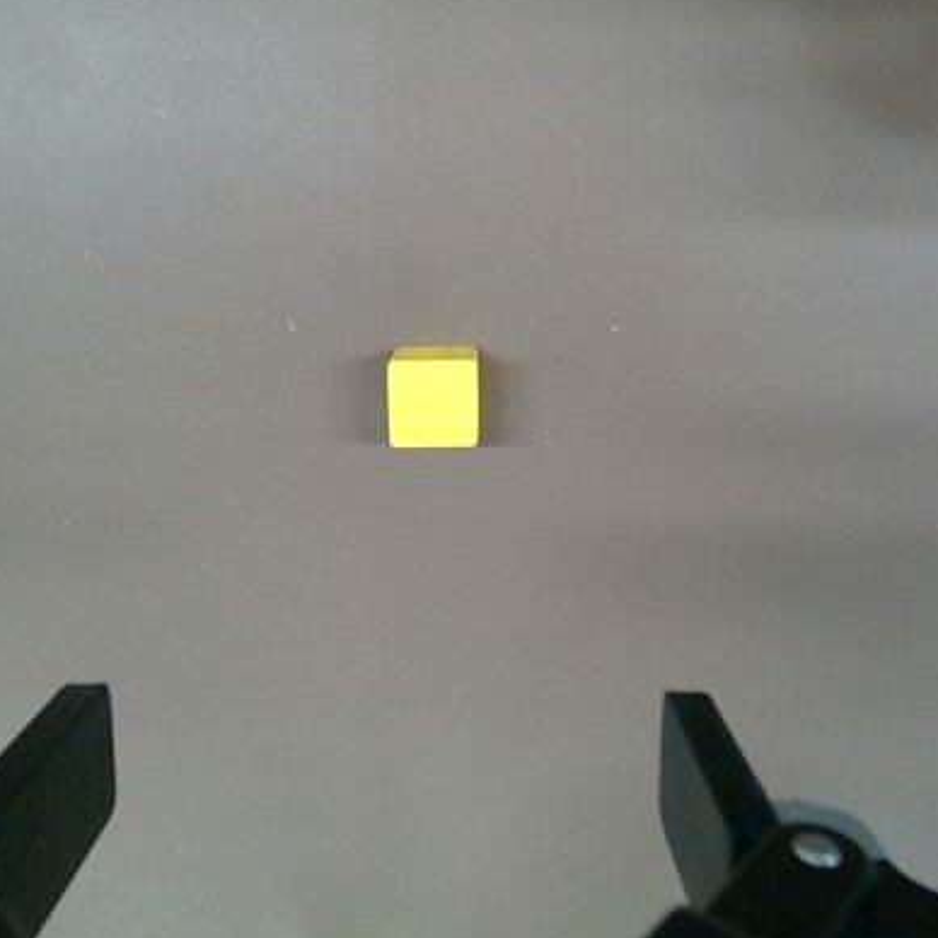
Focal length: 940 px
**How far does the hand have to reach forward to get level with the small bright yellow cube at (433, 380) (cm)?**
36 cm.

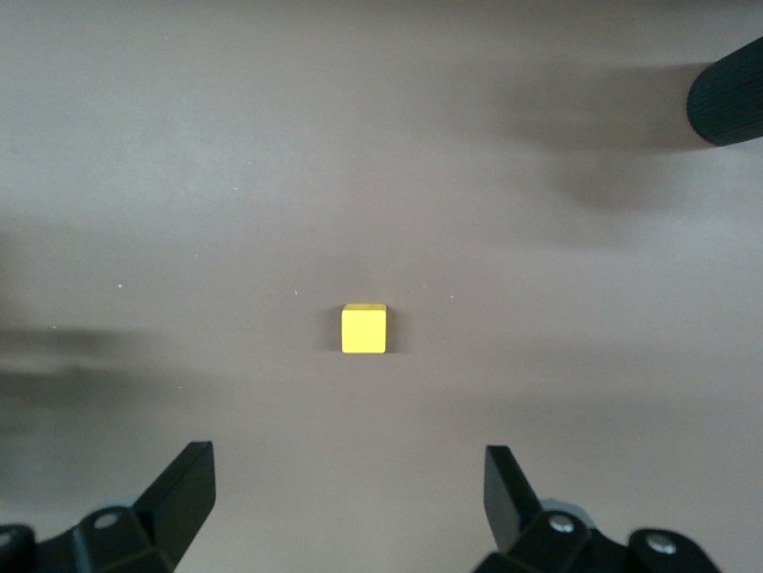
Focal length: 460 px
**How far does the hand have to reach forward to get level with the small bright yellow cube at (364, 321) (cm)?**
36 cm.

